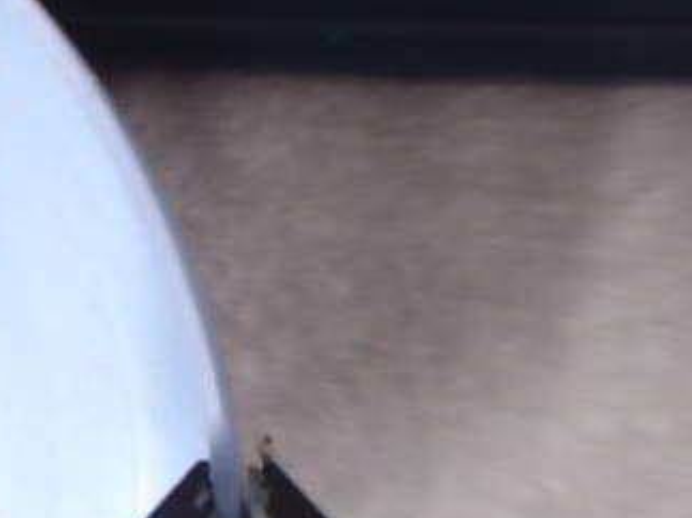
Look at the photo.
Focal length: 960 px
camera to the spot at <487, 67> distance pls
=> ~231 mm.
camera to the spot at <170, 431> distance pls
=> ~145 mm.
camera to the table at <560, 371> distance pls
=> ~230 mm.
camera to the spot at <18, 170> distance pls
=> ~144 mm.
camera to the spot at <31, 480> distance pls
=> ~159 mm.
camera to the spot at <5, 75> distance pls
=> ~138 mm.
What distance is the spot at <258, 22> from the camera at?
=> ~245 mm.
